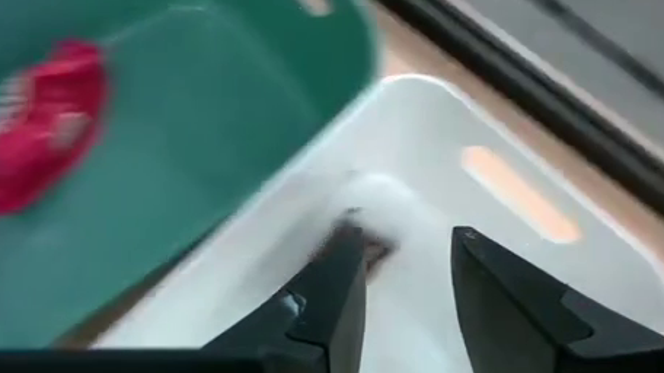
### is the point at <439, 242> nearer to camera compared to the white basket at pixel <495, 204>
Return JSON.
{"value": false}

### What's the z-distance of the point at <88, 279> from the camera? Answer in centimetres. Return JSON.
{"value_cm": 21.5}

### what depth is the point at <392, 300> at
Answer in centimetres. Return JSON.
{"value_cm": 22.6}

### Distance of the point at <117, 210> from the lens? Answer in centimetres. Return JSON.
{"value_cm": 22.7}

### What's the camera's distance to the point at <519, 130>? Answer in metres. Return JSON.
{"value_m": 0.272}

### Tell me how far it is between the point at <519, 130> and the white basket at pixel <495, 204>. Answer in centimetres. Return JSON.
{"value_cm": 9.0}

